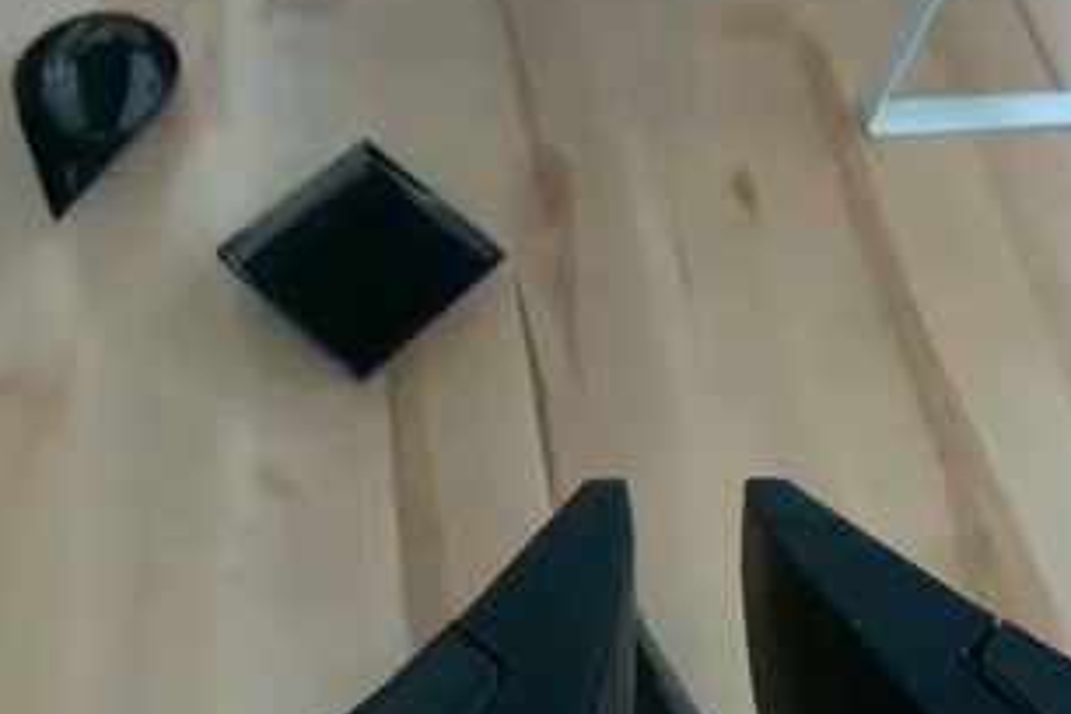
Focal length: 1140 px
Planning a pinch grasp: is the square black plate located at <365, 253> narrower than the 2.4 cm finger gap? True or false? False
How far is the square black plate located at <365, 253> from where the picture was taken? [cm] 34.7
